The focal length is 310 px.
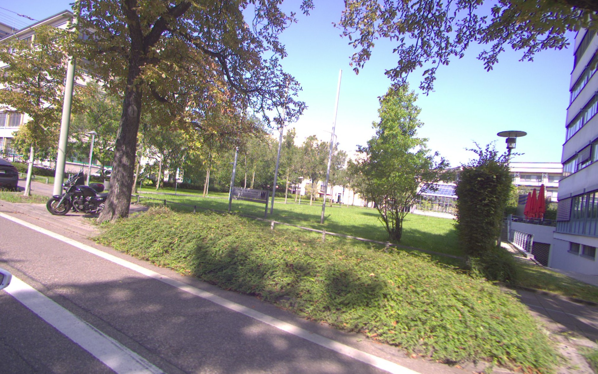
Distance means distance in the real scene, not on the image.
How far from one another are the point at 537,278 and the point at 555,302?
8.34 feet

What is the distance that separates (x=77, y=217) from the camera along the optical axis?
9.73m

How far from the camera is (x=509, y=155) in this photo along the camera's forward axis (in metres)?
9.04

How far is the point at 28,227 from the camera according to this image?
762 centimetres

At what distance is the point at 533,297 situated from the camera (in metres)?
6.64

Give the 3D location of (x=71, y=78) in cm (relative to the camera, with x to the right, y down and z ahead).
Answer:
(-841, -415, 1131)

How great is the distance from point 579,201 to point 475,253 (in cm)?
1942

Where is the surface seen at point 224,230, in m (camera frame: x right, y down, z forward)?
(-1.55, 0.69, 6.29)

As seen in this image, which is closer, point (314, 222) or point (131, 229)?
point (131, 229)

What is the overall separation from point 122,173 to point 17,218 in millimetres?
3270

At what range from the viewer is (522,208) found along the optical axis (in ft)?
134

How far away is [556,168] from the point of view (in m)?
77.4

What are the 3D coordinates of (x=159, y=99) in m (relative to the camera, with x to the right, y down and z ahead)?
(-5.04, -3.31, 11.02)

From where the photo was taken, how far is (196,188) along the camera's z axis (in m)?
44.7

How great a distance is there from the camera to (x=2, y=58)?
35.6 feet

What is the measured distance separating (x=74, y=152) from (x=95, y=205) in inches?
910

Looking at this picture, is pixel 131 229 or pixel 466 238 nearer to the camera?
pixel 131 229

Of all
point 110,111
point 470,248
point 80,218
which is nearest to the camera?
point 470,248

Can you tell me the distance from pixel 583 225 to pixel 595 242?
126 inches

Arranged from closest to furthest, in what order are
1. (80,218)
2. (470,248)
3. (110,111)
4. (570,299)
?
(570,299) → (470,248) → (80,218) → (110,111)

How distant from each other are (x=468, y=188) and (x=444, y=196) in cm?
5106

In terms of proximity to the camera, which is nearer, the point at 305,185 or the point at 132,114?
the point at 132,114

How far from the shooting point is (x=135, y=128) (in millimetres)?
8909
